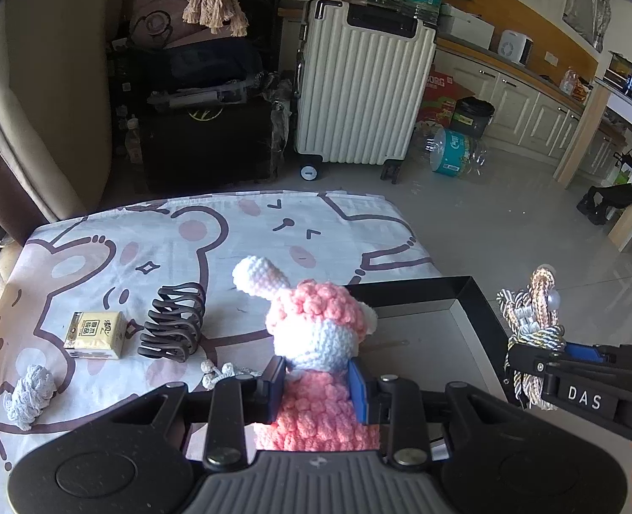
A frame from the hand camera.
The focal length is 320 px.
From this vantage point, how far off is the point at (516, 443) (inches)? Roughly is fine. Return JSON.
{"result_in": 2}
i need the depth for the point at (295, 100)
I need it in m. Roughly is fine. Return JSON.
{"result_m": 0.82}
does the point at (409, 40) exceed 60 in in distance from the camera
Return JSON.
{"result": false}
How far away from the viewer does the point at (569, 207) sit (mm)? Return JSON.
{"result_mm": 1235}
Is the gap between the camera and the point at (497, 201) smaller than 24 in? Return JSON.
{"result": false}
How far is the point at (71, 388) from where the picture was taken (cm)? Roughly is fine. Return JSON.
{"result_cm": 26}
